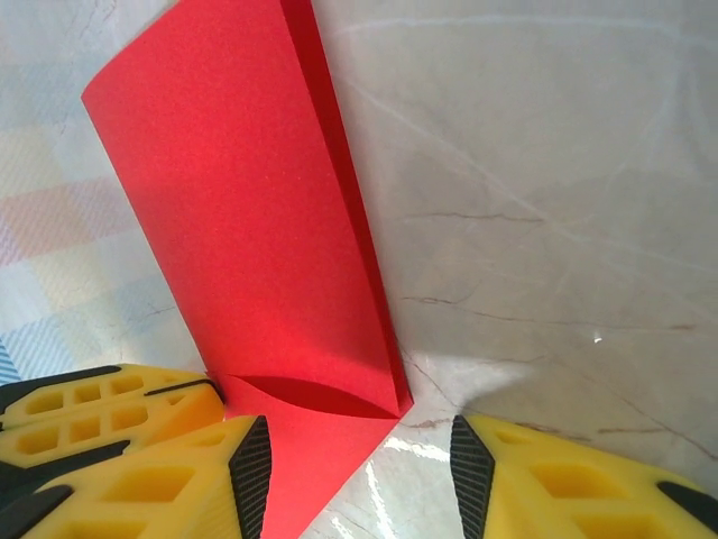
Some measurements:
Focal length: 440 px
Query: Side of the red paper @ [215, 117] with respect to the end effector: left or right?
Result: left
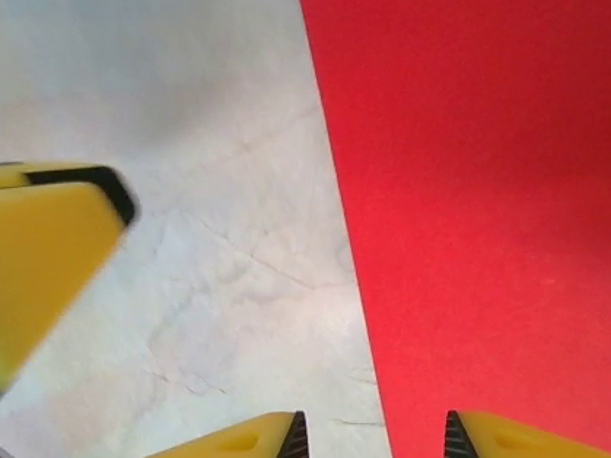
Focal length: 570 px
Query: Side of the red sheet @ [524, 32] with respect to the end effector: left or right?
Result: right
